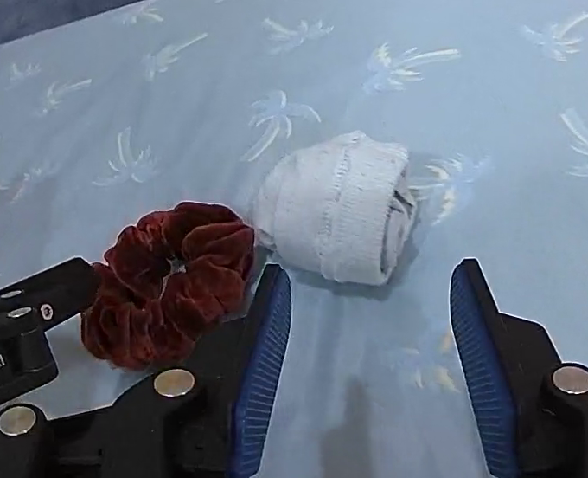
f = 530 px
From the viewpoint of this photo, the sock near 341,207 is 20 centimeters away.
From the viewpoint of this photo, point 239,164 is 27 centimeters away.
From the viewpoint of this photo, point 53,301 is 17 centimeters away.
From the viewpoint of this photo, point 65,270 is 18 centimeters away.
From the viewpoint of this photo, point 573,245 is 20 centimeters away.
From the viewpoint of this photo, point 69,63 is 39 centimeters away.
